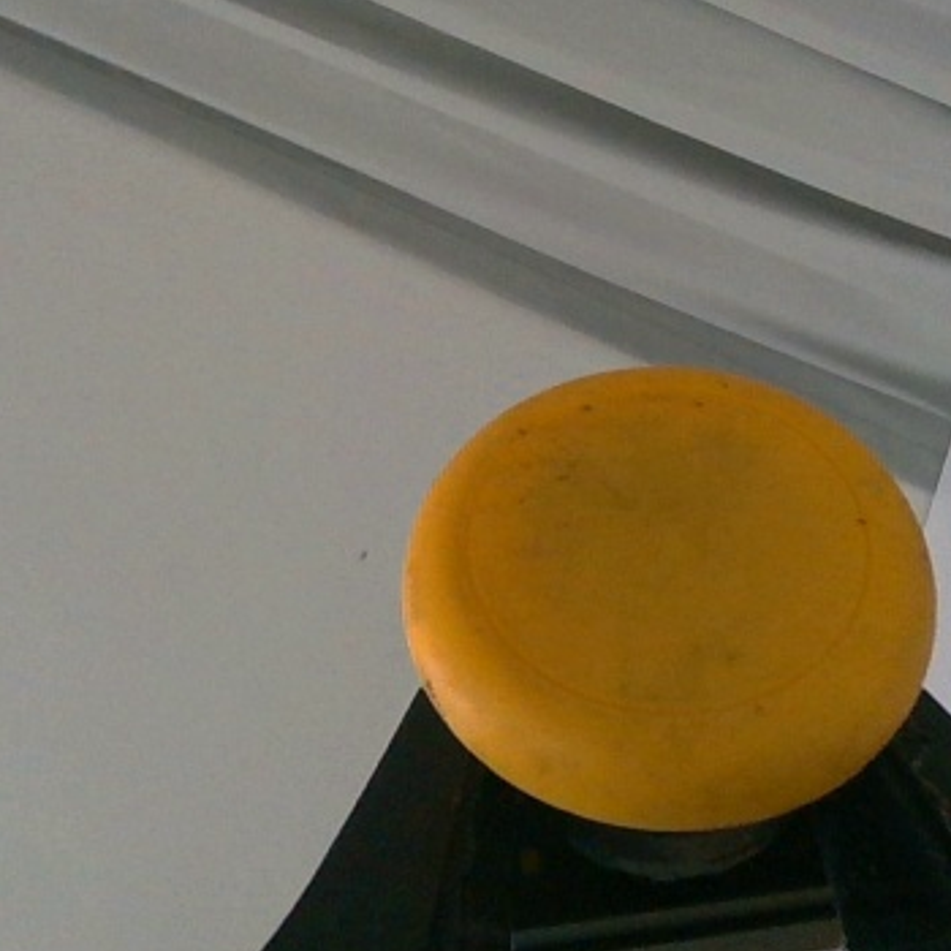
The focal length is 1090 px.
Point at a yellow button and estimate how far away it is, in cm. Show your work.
Pixel: (669, 593)
Opposite edges: (490, 422), (845, 777)
Apparent size = √((845 - 490)² + (777 - 422)²) = 502 px
True size ≈ 3.3 cm
Depth = focal length × true size / apparent size = 1090 × 3.3 / 502 = 7.2 cm
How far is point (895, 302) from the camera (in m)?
0.760
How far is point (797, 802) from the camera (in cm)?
6.7
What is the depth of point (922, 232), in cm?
66.6
